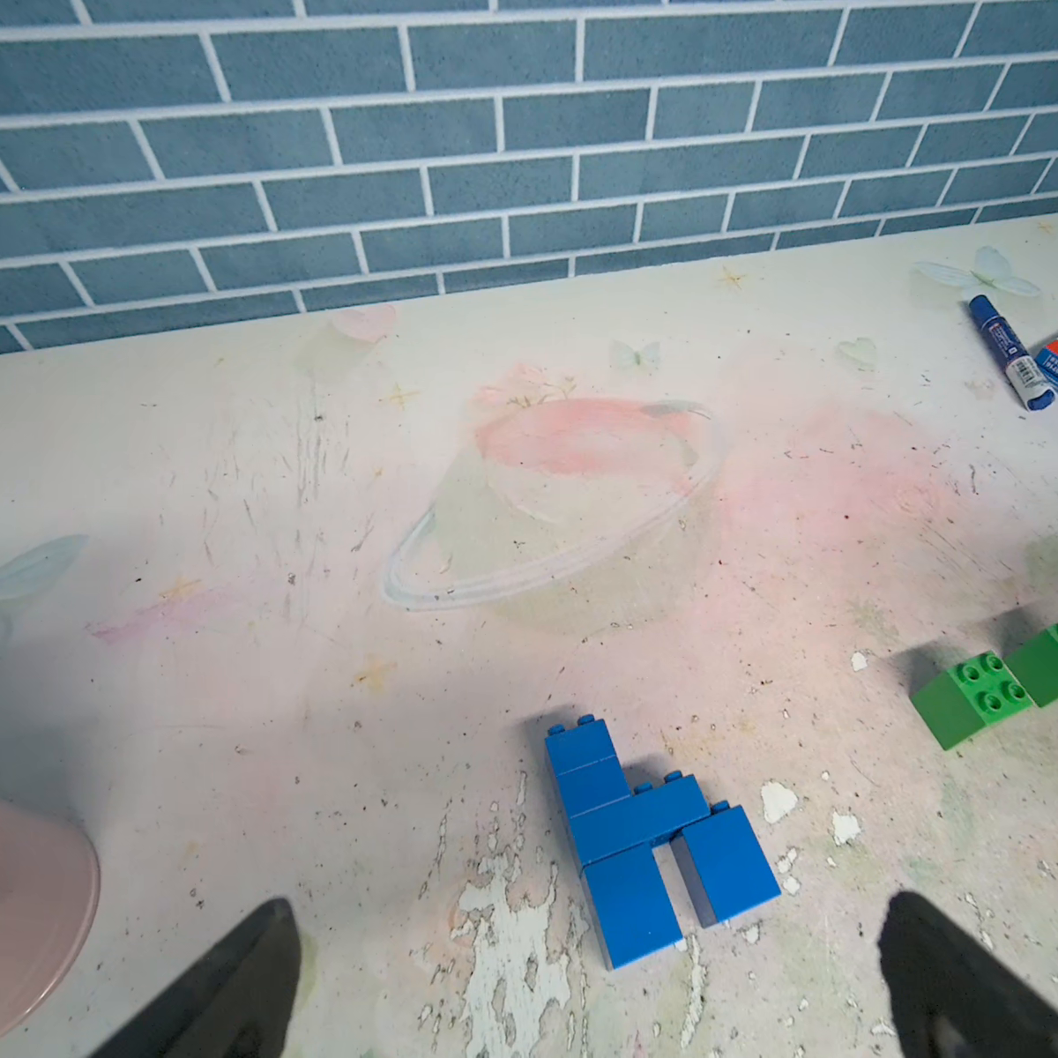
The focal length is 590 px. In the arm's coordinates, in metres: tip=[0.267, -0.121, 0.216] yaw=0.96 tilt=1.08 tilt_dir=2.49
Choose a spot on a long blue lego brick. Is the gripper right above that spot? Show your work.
Long blue lego brick: pixel (622, 879)
Spot straight below the gripper: (556, 969)
Gap right in the image ≈ 0.028 m
Gap up in the image ≈ 0.030 m
Image right, in the arm's axes = (cos(yaw), sin(yaw)) = (cos(0.96), sin(0.96)) = (0.574, 0.819)
Image up, in the arm's axes = (-sin(yaw), cos(yaw)) = (-0.819, 0.574)
Move = gap right × image right + gap up × image up = 0.028 × (0.574, 0.819) + 0.030 × (-0.819, 0.574) = (-0.008, 0.040) m
Target = tip + move = (0.267, -0.121) + (-0.008, 0.040) = (0.259, -0.081) m
Distance to move = √((-0.008)² + 0.040²) = 0.041 m
Lined up (within 0.02 m)? 0.041 ≥ 0.02, so no
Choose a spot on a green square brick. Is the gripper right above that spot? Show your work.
Green square brick: pixel (975, 696)
Spot straight below the gripper: (556, 969)
Gap right in the image ≈ 0.210 m
Gap up in the image ≈ 0.109 m
Image right, in the arm's axes = (cos(yaw), sin(yaw)) = (cos(0.96), sin(0.96)) = (0.574, 0.819)
Image up, in the arm's axes = (-sin(yaw), cos(yaw)) = (-0.819, 0.574)
Move = gap right × image right + gap up × image up = 0.210 × (0.574, 0.819) + 0.109 × (-0.819, 0.574) = (0.031, 0.235) m
Target = tip + move = (0.267, -0.121) + (0.031, 0.235) = (0.298, 0.114) m
Distance to move = √(0.031² + 0.235²) = 0.237 m
Lined up (within 0.02 m)? 0.237 ≥ 0.02, so no
